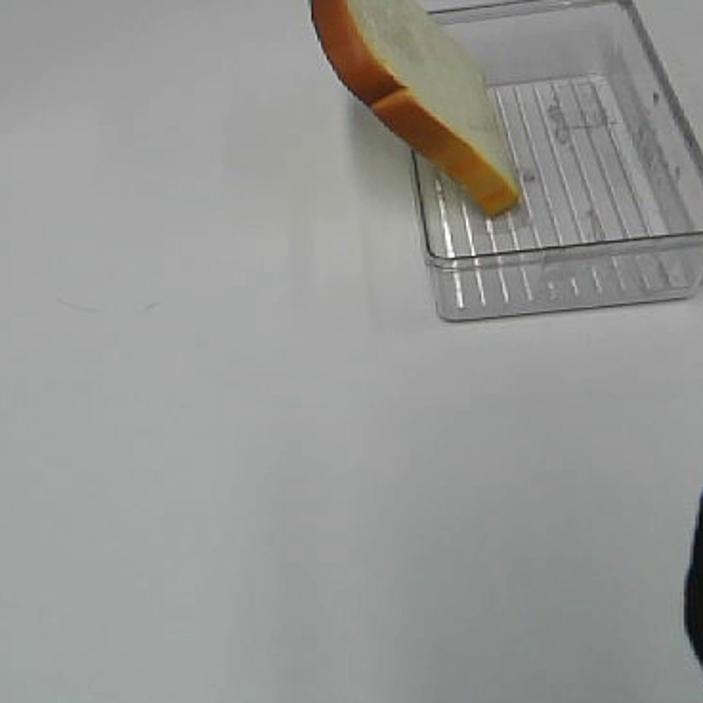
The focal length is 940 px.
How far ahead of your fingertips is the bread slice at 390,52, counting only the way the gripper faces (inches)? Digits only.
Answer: 13.5
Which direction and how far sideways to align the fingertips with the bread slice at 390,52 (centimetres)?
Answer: right by 4.0
